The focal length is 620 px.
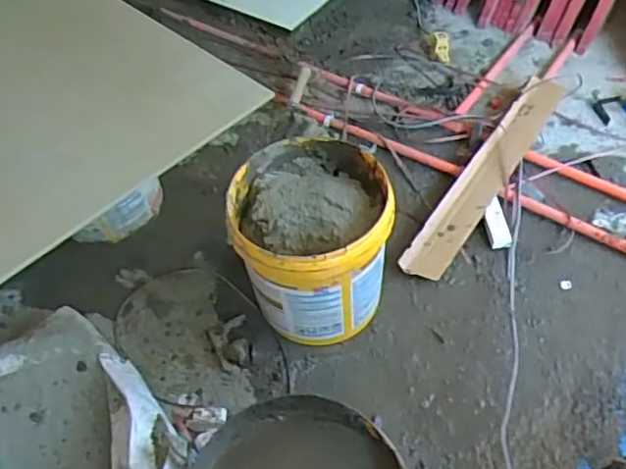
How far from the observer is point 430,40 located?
2.06 meters

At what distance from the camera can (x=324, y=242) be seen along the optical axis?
116.5 centimetres

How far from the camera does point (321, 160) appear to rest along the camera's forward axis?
4.239 ft

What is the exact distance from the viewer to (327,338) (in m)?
1.34

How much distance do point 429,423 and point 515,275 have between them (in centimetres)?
42.6

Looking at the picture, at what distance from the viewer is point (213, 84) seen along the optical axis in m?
1.38

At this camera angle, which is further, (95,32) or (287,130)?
(287,130)

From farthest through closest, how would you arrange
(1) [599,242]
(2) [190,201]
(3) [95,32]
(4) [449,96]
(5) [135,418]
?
1. (4) [449,96]
2. (2) [190,201]
3. (1) [599,242]
4. (3) [95,32]
5. (5) [135,418]

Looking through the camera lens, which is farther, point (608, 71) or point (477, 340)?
point (608, 71)

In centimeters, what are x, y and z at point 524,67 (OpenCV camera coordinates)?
(69.8, -55.2, 203.5)

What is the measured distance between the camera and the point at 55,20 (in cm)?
125.6

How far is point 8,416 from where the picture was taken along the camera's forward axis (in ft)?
3.92

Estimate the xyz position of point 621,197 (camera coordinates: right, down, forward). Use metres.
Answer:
(0.784, -0.093, 1.566)

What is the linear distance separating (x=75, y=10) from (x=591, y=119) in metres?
1.41

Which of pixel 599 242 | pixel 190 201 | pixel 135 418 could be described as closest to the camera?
pixel 135 418

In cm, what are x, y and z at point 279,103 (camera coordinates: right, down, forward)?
(-10.2, -39.6, 186.5)

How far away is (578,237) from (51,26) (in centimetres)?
126.4

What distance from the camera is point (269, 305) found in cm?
128.7

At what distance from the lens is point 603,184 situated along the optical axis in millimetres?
1588

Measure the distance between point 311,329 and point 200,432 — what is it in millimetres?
297

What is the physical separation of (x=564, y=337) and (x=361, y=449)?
63.4cm

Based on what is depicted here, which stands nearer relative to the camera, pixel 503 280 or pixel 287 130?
pixel 503 280

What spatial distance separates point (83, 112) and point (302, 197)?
0.49m
